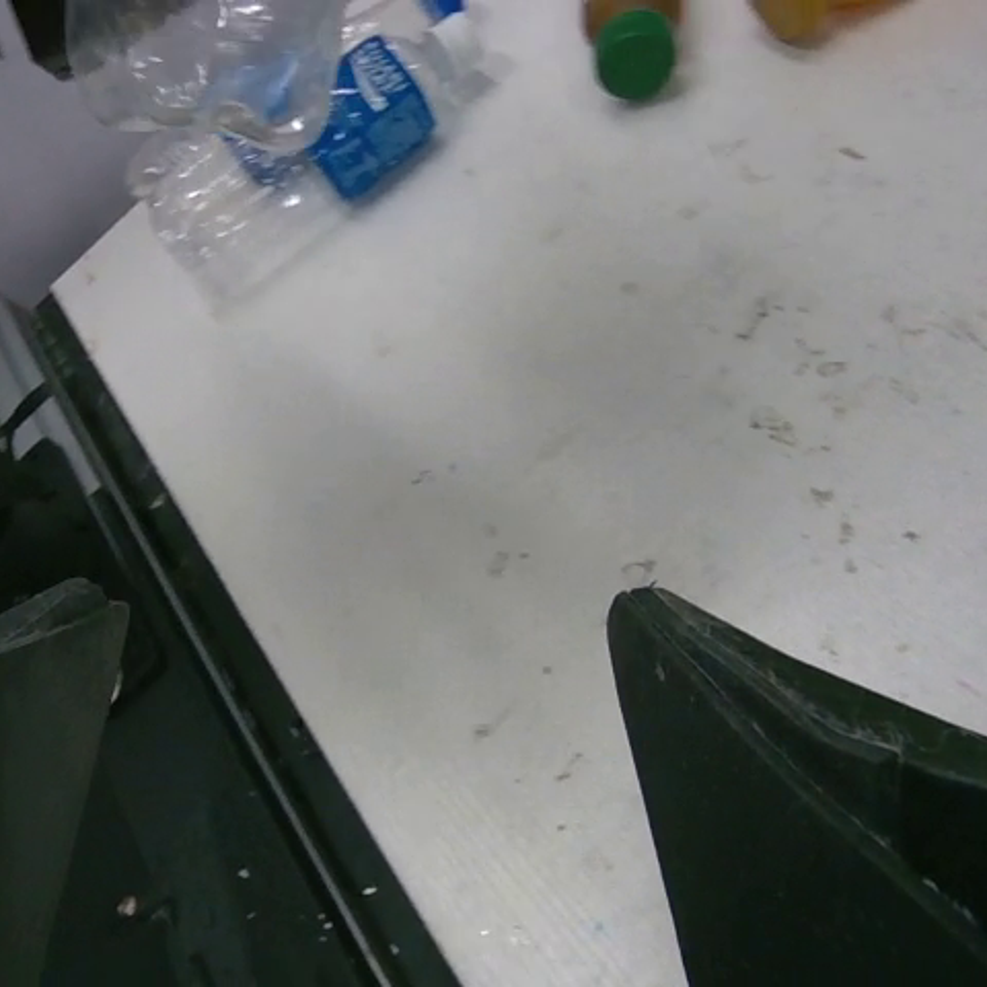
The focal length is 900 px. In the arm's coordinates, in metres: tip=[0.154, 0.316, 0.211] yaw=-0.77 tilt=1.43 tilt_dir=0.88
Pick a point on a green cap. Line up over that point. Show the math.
Green cap: at (632, 42)
Spot straight below the gripper: (648, 818)
Error right in the image ≈ 0.056 m
Error up in the image ≈ 0.349 m
Image right, in the arm's axes = (cos(yaw), sin(yaw)) = (cos(-0.77), sin(-0.77)) = (0.718, -0.696)
Image up, in the arm's axes = (-sin(yaw), cos(yaw)) = (0.696, 0.718)
Move = error right · image right + error up · image up = 0.056 · (0.718, -0.696) + 0.349 · (0.696, 0.718) = (0.283, 0.212) m
New position = tip + move = (0.154, 0.316) + (0.283, 0.212) = (0.437, 0.528) m
Length of the move = √(0.283² + 0.212²) = 0.354 m
Lined up before moving (within 0.02 m)? 0.354 ≥ 0.02, so no
